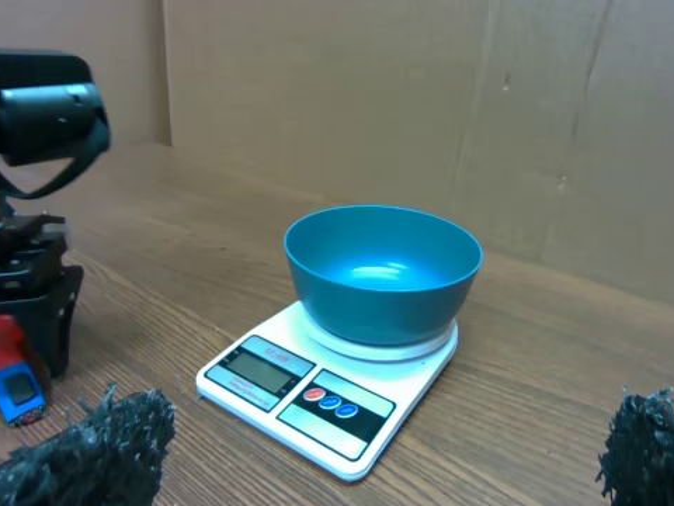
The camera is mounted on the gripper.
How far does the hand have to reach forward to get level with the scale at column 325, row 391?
About 191 mm, forward only.

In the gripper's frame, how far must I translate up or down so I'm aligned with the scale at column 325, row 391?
It's 163 mm down.

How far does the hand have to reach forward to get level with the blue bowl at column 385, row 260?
About 348 mm, forward only.

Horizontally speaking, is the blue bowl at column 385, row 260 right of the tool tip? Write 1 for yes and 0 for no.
0

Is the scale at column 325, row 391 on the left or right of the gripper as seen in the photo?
I'm going with left.

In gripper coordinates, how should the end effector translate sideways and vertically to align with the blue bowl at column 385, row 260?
It's 12 mm left and 131 mm down.

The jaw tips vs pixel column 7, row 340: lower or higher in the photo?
The jaw tips are lower in the photo.

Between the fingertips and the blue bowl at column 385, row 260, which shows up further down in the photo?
The fingertips are further down in the photo.

